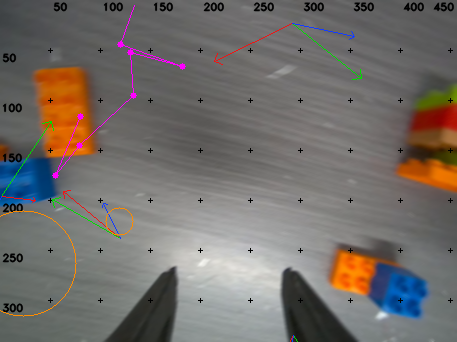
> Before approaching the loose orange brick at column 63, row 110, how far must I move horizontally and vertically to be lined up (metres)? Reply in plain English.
0.126 m left and 0.058 m up in the gripper's own frame.
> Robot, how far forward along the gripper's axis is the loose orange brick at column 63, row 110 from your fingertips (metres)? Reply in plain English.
I'd say 0.095 m.
